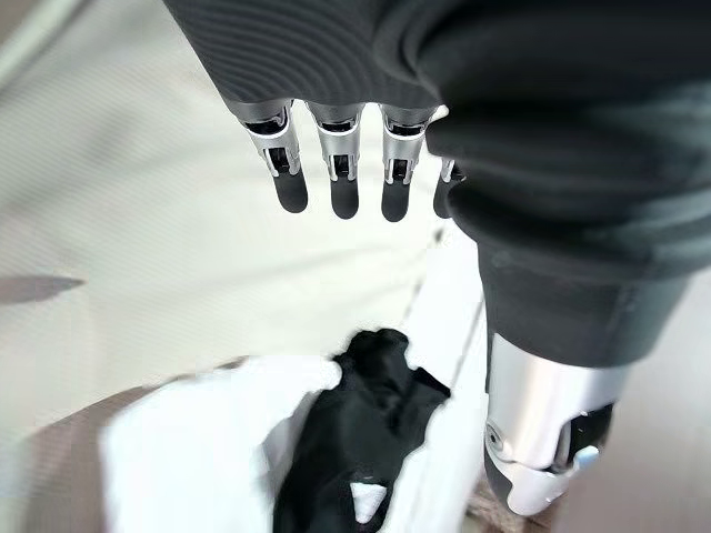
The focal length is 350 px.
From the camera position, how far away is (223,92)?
3.61 inches

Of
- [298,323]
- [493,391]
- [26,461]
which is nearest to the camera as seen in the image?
[493,391]

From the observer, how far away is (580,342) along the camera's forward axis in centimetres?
6.0

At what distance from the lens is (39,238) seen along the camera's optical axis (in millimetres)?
233

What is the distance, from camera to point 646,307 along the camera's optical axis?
0.179 ft

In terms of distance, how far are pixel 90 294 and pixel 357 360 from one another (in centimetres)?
25.7

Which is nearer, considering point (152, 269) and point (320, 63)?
point (320, 63)

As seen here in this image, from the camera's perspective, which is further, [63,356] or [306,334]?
[306,334]

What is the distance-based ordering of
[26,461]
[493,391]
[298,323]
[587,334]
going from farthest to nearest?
[298,323], [26,461], [493,391], [587,334]

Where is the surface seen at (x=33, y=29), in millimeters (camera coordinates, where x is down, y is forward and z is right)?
(-213, 270, -270)

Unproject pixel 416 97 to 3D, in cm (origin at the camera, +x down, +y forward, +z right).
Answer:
(-4.5, 8.1, 1.1)

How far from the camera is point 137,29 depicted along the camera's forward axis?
0.896 ft

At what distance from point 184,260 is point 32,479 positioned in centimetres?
16.8

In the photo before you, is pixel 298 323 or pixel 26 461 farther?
pixel 298 323

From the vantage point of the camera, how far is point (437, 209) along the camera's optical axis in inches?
6.15

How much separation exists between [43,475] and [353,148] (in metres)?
0.284

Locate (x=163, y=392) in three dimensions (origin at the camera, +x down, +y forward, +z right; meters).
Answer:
(0.073, 0.261, -0.152)

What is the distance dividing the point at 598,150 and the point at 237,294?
0.283m

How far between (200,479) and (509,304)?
29.6 centimetres

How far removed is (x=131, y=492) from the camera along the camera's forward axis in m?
0.246

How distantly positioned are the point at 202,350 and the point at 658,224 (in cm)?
29.2

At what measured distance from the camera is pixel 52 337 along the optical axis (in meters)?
0.224

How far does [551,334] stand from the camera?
0.062m
